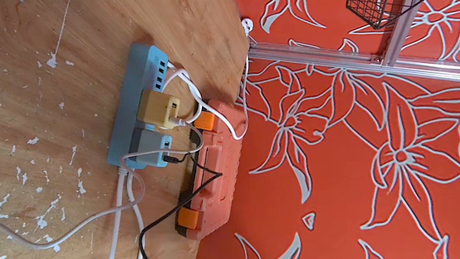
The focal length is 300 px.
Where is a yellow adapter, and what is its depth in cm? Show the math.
Position in the image: (158, 106)
Edge pixels: (139, 104), (177, 114)
Span in pixels = √((177 − 139)² + (114 − 104)²) = 39 px
Physical span ≈ 5.1 cm
Distance = focal length × physical span / span in pixels = 300 × 5.1 / 39 = 39.2 cm
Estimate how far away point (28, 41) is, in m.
0.281
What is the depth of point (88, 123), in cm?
36.3
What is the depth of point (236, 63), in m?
0.826
